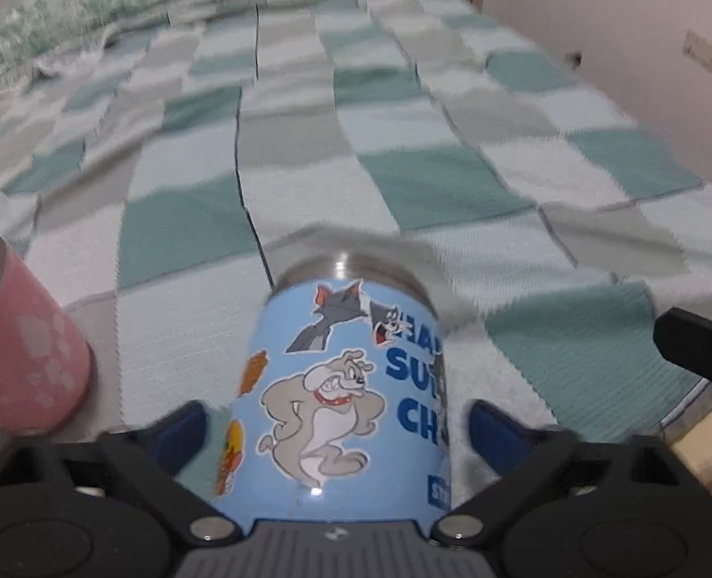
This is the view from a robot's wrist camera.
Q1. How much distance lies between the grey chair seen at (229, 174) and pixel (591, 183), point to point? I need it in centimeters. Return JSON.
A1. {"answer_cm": null}

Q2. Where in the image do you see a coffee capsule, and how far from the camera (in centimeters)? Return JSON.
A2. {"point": null, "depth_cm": null}

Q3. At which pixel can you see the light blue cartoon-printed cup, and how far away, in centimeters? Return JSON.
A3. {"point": [341, 405], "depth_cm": 10.7}

